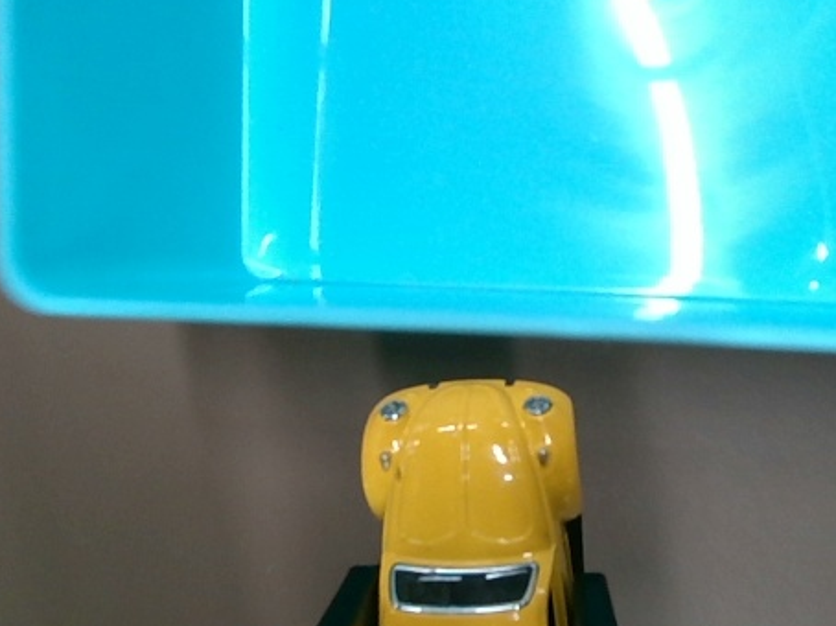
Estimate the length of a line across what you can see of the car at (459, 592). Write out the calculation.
True span ≈ 4.0 cm
Endpoints: (380, 600), (571, 583)
Span in the image = sqrt((571 - 380)^2 + (600 - 583)^2) = 192 px
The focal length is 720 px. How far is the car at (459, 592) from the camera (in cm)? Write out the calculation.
Depth = focal length * true span / span in the image = 720 * 4.0 / 192 = 15.0 cm
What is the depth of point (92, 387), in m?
0.28
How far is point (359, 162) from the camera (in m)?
0.26
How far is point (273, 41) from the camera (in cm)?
25.8
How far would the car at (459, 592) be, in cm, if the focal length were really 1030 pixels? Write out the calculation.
Depth = focal length * true span / span in the image = 1030 * 4.0 / 192 = 21.5 cm
